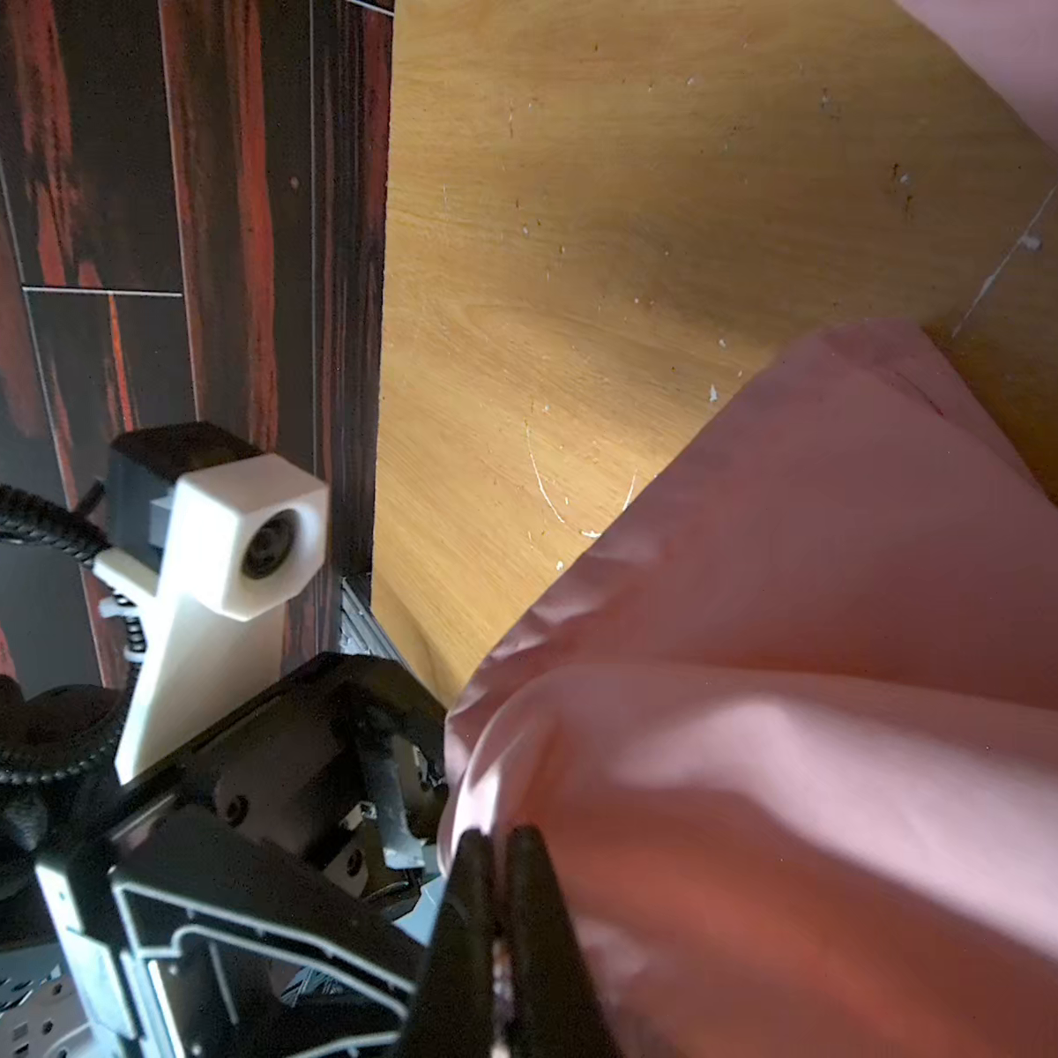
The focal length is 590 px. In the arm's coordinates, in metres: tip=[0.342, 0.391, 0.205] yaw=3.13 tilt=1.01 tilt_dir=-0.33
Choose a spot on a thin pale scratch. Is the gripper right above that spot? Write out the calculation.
Thin pale scratch: at (1057, 178)
Where the gripper would land: (971, 612)
Offset right in the image ≈ 0.006 m
Offset up in the image ≈ 0.125 m
Image right, in the arm's axes = (cos(yaw), sin(yaw)) = (cos(3.13), sin(3.13)) = (-1.000, 0.012)
Image up, in the arm's axes = (-sin(yaw), cos(yaw)) = (-0.012, -1.000)
Move = offset right * image right + offset up * image up = 0.006 * (-1.000, 0.012) + 0.125 * (-0.012, -1.000) = (-0.007, -0.125) m
Target = tip + move = (0.342, 0.391) + (-0.007, -0.125) = (0.335, 0.266) m
Distance to move = sqrt((-0.007)^2 + (-0.125)^2) = 0.125 m
Lined up (within 0.02 m)? 0.125 >= 0.02, so no
